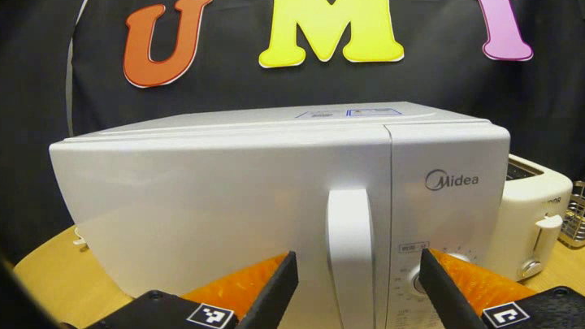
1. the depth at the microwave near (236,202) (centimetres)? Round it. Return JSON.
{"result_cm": 15}
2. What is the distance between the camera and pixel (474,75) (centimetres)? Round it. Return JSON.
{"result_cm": 47}
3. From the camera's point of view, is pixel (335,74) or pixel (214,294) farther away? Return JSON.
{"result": "pixel (335,74)"}
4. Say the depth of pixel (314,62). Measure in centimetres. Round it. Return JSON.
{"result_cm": 54}
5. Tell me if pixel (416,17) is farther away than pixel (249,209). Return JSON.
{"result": true}
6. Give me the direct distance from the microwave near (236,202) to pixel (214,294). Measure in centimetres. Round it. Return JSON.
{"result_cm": 6}
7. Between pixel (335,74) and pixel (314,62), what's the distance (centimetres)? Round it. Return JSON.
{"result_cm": 6}
